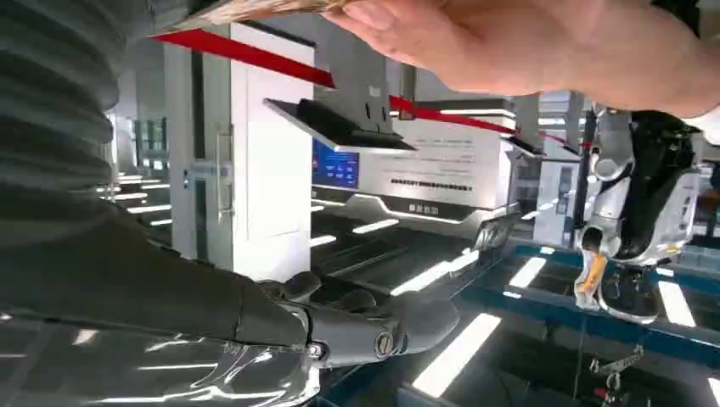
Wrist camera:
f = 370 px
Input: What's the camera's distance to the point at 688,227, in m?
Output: 1.441 m.
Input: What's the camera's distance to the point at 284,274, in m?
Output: 3.542 m.
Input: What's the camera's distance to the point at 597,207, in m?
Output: 1.395 m.
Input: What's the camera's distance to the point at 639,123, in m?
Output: 1.361 m.
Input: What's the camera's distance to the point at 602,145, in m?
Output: 1.368 m.
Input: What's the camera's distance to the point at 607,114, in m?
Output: 1.371 m.
